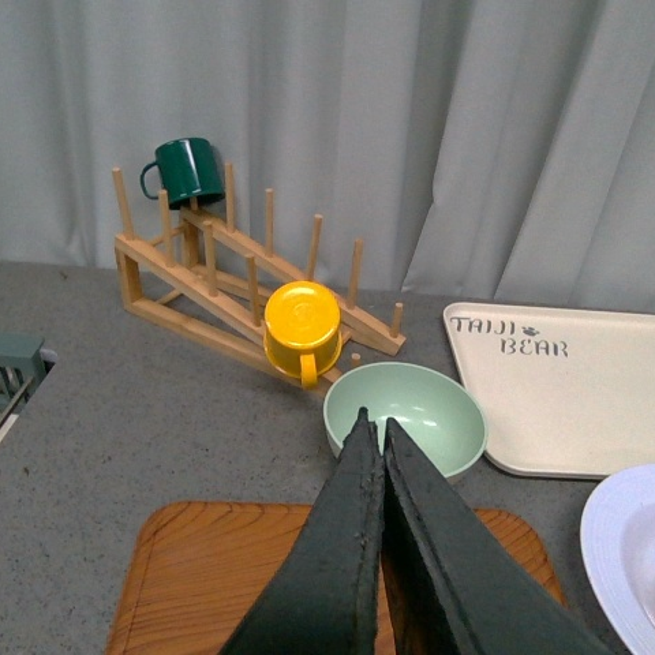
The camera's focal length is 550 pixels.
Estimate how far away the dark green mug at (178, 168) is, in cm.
63.2
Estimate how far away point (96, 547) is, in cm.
39.8
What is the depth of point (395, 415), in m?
0.512
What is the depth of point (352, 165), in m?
0.637
